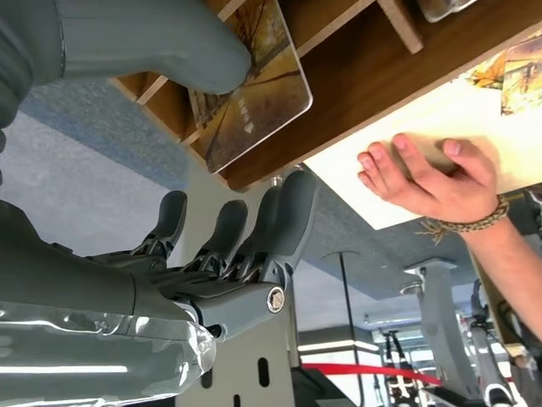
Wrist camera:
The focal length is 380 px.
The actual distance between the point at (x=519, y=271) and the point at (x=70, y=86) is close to 127.2 centimeters.
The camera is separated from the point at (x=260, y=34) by 13.6 centimeters.
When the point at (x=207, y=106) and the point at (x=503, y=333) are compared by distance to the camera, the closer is the point at (x=207, y=106).
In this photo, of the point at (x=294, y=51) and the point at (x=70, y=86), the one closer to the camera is the point at (x=294, y=51).
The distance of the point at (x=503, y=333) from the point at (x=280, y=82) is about 199.9 centimeters.
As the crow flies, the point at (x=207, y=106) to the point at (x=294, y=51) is 4.4 centimeters.
